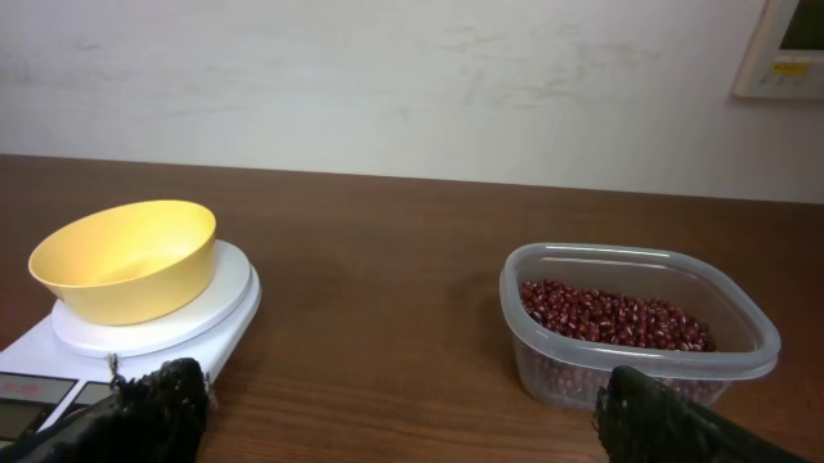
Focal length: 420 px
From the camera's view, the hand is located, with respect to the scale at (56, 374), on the right.
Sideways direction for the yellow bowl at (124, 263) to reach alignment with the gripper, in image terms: right.
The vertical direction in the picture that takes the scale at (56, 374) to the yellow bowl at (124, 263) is up.
